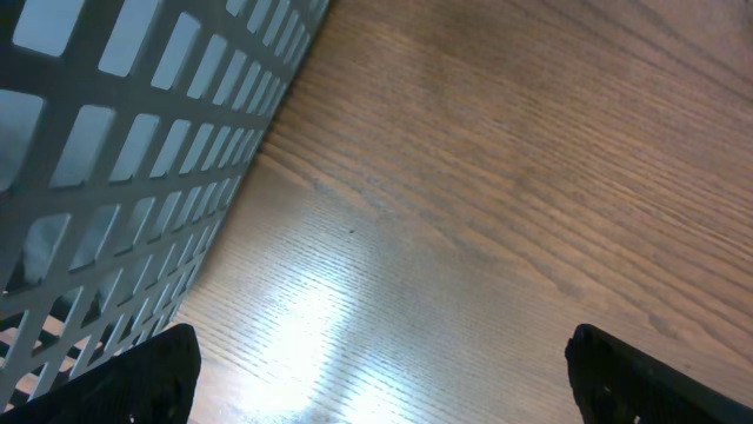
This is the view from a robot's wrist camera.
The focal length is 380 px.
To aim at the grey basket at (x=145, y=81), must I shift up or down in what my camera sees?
Up from the camera's view.
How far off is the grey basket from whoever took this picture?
It's about 0.124 meters away.
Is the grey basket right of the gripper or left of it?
Confirmed: left.
